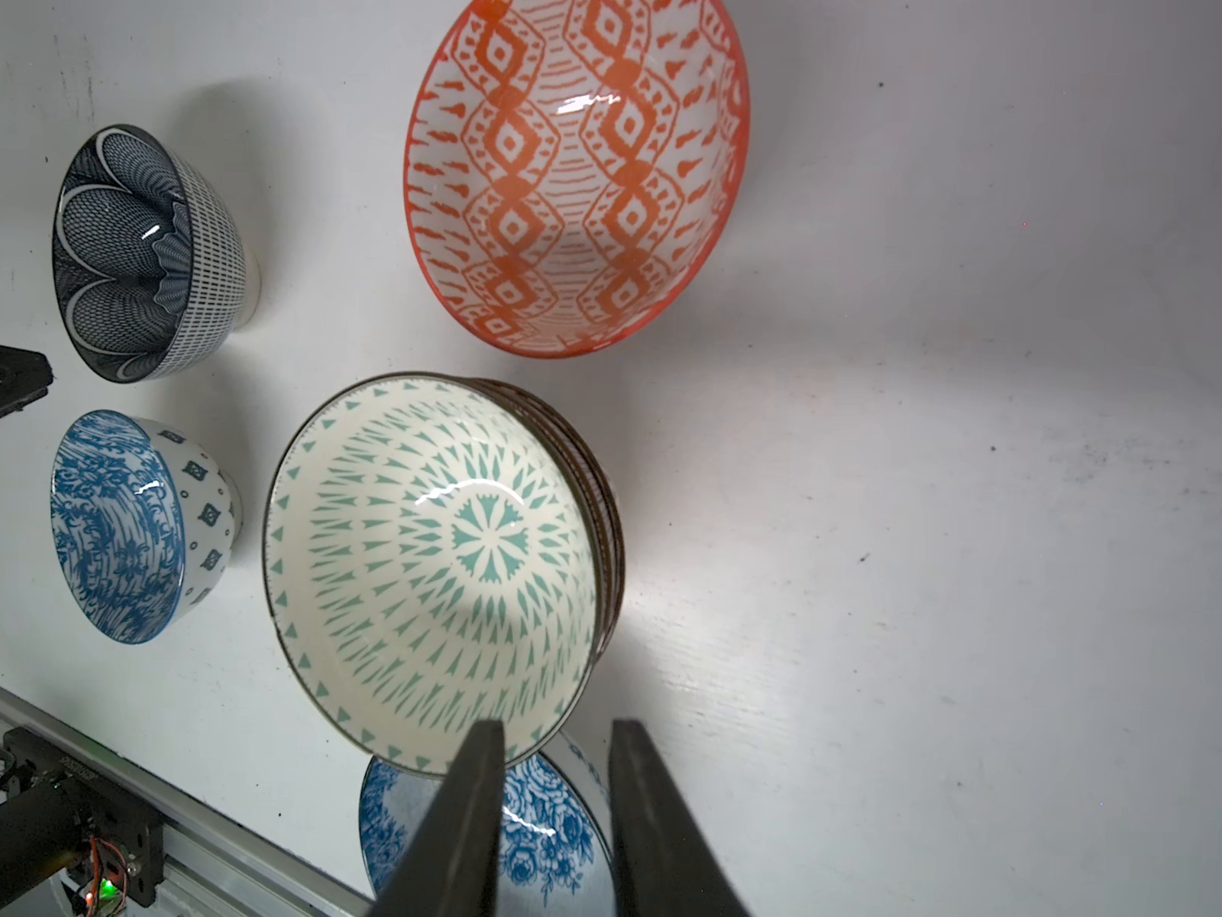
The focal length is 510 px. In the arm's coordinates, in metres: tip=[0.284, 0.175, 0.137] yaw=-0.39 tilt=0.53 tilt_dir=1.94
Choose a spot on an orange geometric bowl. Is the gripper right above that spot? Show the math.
Orange geometric bowl: pixel (580, 122)
Spot straight below the gripper: (665, 560)
Error right in the picture ≈ -0.035 m
Error up in the picture ≈ 0.163 m
Picture right, in the arm's axes = (cos(yaw), sin(yaw)) = (cos(-0.39), sin(-0.39)) = (0.925, -0.380)
Picture up, in the arm's axes = (-sin(yaw), cos(yaw)) = (0.380, 0.925)
Move = error right · picture right + error up · picture up = -0.035 · (0.925, -0.380) + 0.163 · (0.380, 0.925) = (0.030, 0.164) m
New position = tip + move = (0.284, 0.175) + (0.030, 0.164) = (0.314, 0.339) m
Length of the move = √(0.030² + 0.164²) = 0.167 m
Lined up (within 0.02 m)? 0.167 ≥ 0.02, so no
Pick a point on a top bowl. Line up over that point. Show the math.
Top bowl: pixel (153, 262)
Spot straight below the gripper: (665, 560)
Error right in the picture ≈ -0.287 m
Error up in the picture ≈ 0.135 m
Picture right, in the arm's axes = (cos(yaw), sin(yaw)) = (cos(-0.39), sin(-0.39)) = (0.925, -0.380)
Picture up, in the arm's axes = (-sin(yaw), cos(yaw)) = (0.380, 0.925)
Move = error right · picture right + error up · picture up = -0.287 · (0.925, -0.380) + 0.135 · (0.380, 0.925) = (-0.214, 0.234) m
New position = tip + move = (0.284, 0.175) + (-0.214, 0.234) = (0.070, 0.409) m
Length of the move = √((-0.214)² + 0.234²) = 0.317 m
Lined up already (within 0.02 m)? 0.317 ≥ 0.02, so no
